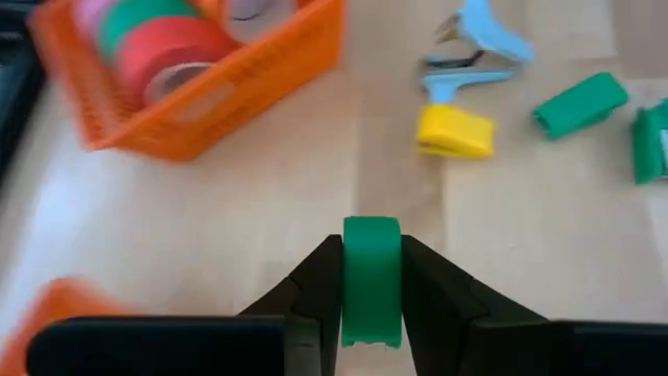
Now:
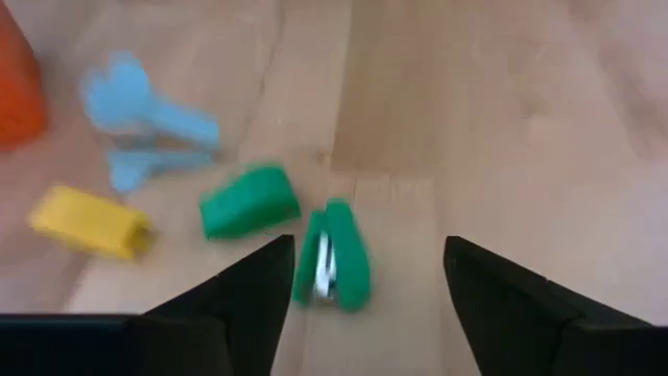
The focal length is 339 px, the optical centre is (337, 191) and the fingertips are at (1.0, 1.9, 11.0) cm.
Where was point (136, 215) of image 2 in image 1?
[492, 124]
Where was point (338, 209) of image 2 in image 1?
out of view
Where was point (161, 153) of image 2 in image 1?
[472, 73]
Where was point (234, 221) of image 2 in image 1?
[583, 121]
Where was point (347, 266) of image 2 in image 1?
out of view
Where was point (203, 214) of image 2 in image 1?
[538, 117]
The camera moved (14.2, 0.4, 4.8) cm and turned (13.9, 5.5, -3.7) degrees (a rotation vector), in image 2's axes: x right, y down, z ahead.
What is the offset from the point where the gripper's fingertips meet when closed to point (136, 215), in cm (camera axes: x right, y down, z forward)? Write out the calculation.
Same point in image 1: (492, 124)
Lens distortion: small
Corrected for the turn = (492, 124) rotated by (-13.9, -5.5, 3.7) degrees = (453, 217)
Shift in x = 453 - 136 = 317 px
Pixels from centre = 453 - 337 = 116 px
Depth = (focal length · move right - pixels from centre · move ahead) / shift = (339 · 14.2 - 116 · 4.8) / 317 = (4813.8 - 556.8) / 317 = 4257 / 317 = 13.4 cm
Right of the camera = (x - centre x) · depth / focal length = (136 - 337) · 13.4 / 339 = -7.9 cm
Down from the camera = (y - centre y) · depth / focal length = (215 - 191) · 13.4 / 339 = 0.9 cm
Offset = (right, down, depth) - fingertips = (-7.9, 0.9, 13.4) - (1.0, 1.9, 11.0) = (-8.9, -1.0, 2.4) cm
Between the fingers? no
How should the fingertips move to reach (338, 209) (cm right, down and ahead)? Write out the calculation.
Same point in image 1: out of view, so can't triangulate
Depth ≈ 12.4 cm
Right of the camera = (x - centre x) · depth / focal length = (338 - 337) · 12.4 / 339 = 0.0 cm
Down from the camera = (y - centre y) · depth / focal length = (209 - 191) · 12.4 / 339 = 0.7 cm
Offset = (right, down, depth) - fingertips = (0.0, 0.7, 12.4) - (1.0, 1.9, 11.0) = (-1.0, -1.2, 1.4) cm
Between the fingers? no
